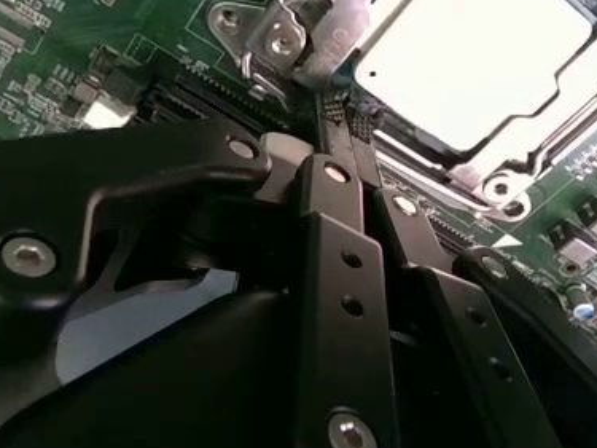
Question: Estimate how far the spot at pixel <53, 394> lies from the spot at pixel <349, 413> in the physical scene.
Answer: Between the spot at pixel <349, 413> and the spot at pixel <53, 394>, the distance is 1.2 inches.

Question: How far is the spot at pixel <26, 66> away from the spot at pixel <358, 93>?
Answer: Between the spot at pixel <26, 66> and the spot at pixel <358, 93>, the distance is 3.2 inches.

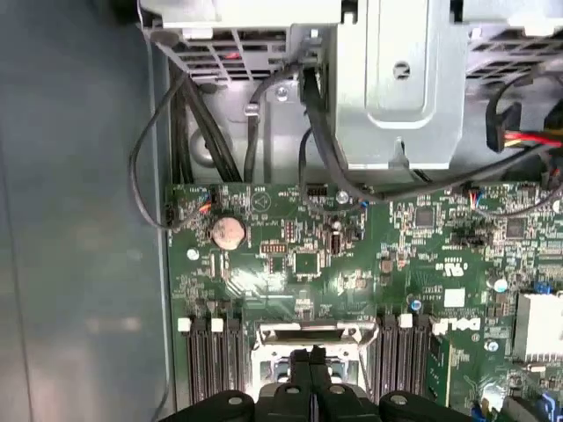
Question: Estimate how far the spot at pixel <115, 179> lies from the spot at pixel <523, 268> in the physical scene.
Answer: Between the spot at pixel <523, 268> and the spot at pixel <115, 179>, the distance is 9.6 inches.

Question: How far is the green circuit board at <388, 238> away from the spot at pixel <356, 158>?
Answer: Between the green circuit board at <388, 238> and the spot at pixel <356, 158>, the distance is 4.0 inches.

